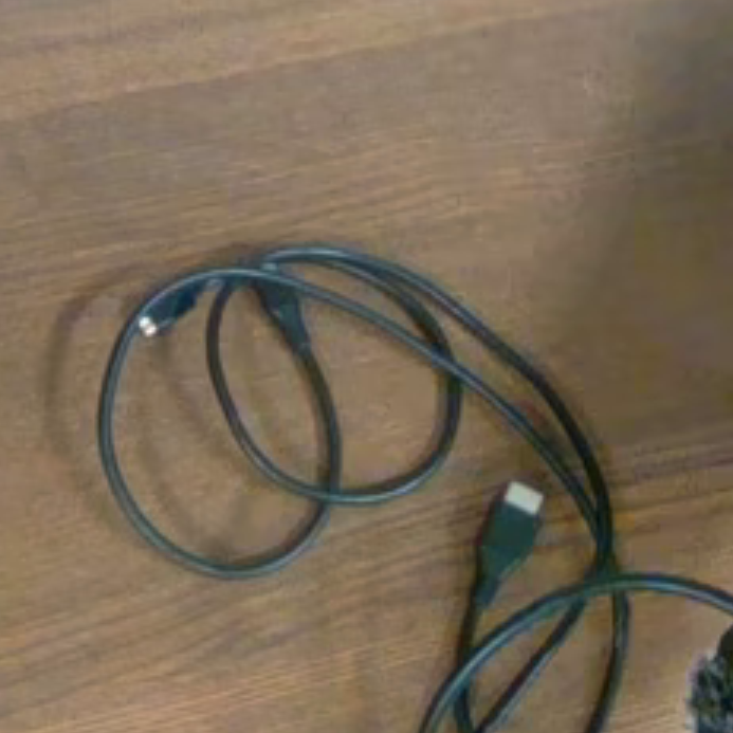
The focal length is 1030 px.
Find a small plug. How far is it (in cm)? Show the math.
Location: (506, 541)
Endpoints: (483, 603), (529, 488)
Span in the image = √((529 − 483)² + (603 − 488)²) = 124 px
Physical span ≈ 5.1 cm
Distance from the camera = focal length × physical span ÷ span in the image = 1030 × 5.1 ÷ 124 = 42.4 cm
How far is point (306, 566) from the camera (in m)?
0.424
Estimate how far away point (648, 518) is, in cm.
43.9
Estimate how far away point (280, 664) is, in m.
0.407
